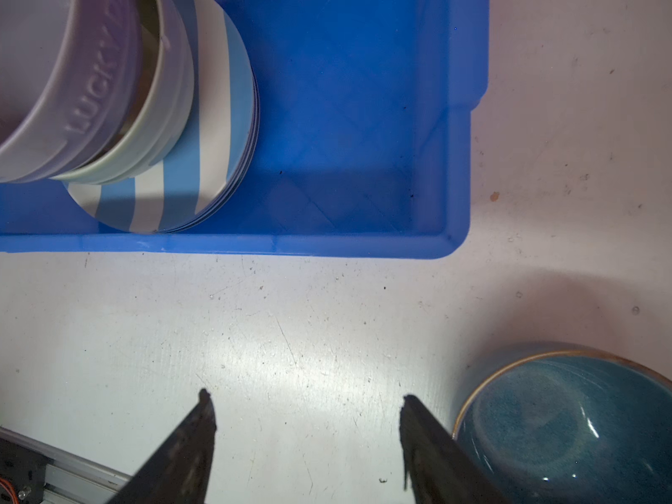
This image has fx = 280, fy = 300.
Compared with the spot at [453, 241], the dark blue bowl seen at [594, 432] is farther from the lens by 3.1 inches.
Between the blue plastic bin seen at [358, 131] and the spot at [125, 60], the object deeper in the scene is the blue plastic bin seen at [358, 131].
Checking the spot at [254, 120] against the spot at [220, 371], the one with less depth is the spot at [254, 120].
The depth at the spot at [40, 473] is 11.9 inches.
The spot at [170, 385] sits 11.2 inches from the camera.
The spot at [360, 51] appears at a camera distance of 9.9 inches.
The distance separating the blue plastic bin seen at [358, 131] and the dark blue bowl seen at [594, 432] is roughly 11.3 inches.
